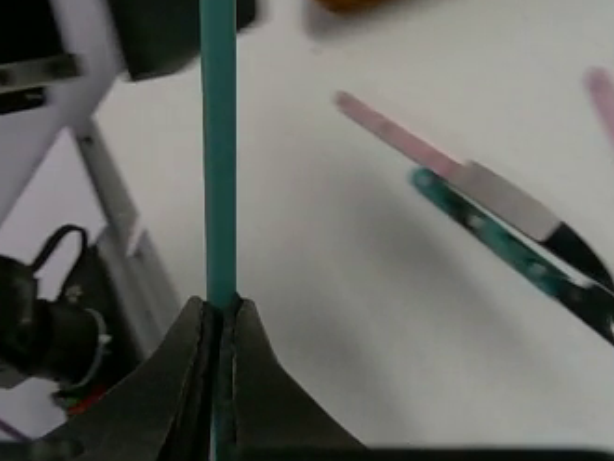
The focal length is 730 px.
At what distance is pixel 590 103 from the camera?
372 mm

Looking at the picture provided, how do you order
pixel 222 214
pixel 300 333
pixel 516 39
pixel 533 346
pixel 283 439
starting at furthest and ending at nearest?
pixel 300 333 > pixel 516 39 > pixel 533 346 > pixel 222 214 > pixel 283 439

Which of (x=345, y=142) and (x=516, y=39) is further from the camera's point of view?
(x=345, y=142)

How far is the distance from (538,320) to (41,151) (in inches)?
24.51

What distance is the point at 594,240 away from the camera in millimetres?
348

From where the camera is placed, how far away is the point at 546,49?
1.312 ft

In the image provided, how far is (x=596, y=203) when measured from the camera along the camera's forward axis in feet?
1.16

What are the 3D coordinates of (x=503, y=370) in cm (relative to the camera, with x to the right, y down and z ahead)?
(9.4, 6.8, 35.9)

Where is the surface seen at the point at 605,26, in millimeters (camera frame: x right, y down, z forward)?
(151, -104, 380)

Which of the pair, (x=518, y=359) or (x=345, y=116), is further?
(x=345, y=116)

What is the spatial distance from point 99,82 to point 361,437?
538 mm

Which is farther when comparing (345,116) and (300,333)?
(345,116)

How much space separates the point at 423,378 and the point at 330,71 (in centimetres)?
23.4

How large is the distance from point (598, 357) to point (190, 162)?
375mm

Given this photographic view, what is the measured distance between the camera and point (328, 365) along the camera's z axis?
1.427ft

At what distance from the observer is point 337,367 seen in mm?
429

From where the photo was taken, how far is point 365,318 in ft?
1.40

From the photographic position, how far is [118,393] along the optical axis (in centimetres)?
9.3

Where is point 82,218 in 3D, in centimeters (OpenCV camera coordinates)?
(-22.0, -1.2, 70.1)

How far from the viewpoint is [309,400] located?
9.3 cm

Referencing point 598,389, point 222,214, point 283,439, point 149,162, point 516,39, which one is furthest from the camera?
point 149,162

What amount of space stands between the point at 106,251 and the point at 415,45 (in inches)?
13.31

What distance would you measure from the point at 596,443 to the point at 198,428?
280 millimetres
